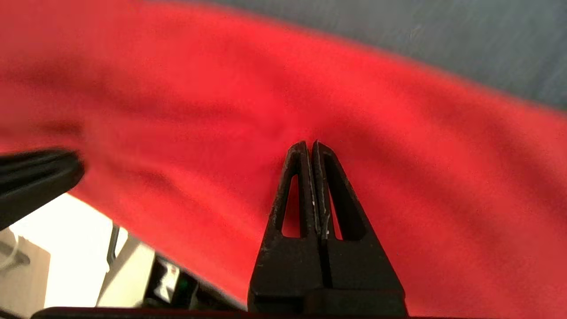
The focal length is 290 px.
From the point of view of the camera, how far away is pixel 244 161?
0.14 m

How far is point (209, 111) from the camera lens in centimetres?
13.9

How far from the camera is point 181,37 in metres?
0.14

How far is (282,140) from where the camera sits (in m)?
0.13

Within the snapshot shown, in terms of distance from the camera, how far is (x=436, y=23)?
0.11 meters

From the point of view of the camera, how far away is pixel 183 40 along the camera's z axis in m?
0.14

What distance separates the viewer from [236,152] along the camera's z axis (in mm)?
137

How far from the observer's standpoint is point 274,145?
0.438 feet

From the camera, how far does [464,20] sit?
0.11m
